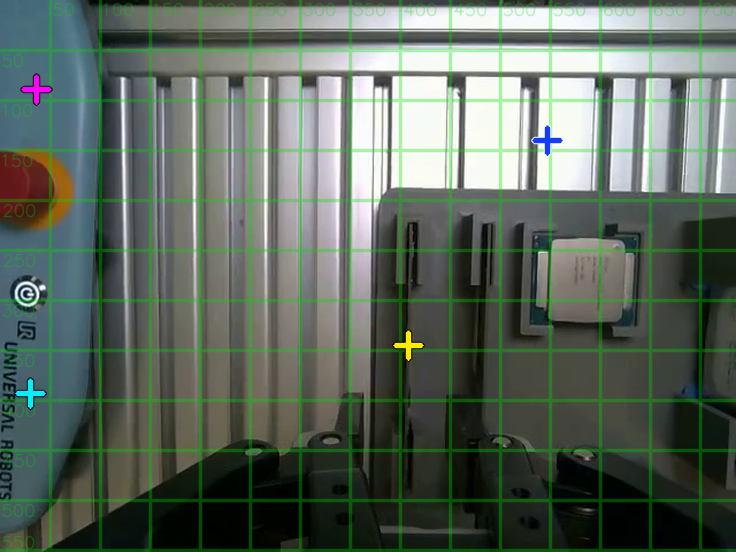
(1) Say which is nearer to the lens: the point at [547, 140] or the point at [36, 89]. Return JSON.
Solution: {"answer": "point at [36, 89]"}
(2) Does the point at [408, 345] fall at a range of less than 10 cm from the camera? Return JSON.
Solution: {"answer": false}
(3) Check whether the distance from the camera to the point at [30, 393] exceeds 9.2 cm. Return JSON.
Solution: {"answer": true}
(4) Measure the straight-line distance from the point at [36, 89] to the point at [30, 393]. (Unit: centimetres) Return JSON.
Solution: {"answer_cm": 14.4}
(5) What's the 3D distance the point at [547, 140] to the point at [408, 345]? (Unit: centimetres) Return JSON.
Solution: {"answer_cm": 13.4}
